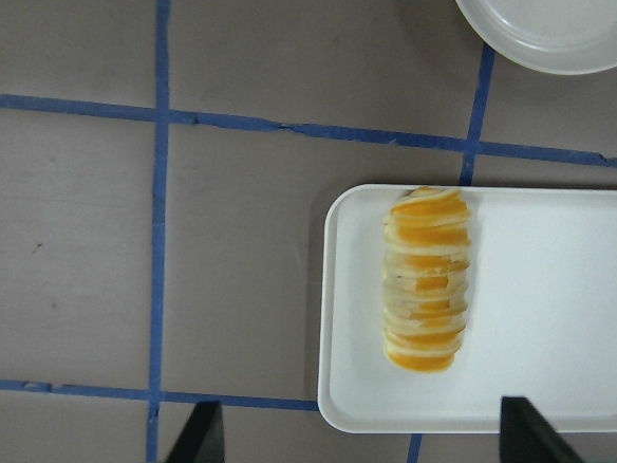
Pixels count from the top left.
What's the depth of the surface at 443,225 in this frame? 353 millimeters
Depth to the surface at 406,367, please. 384 millimeters
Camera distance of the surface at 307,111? 369 millimeters
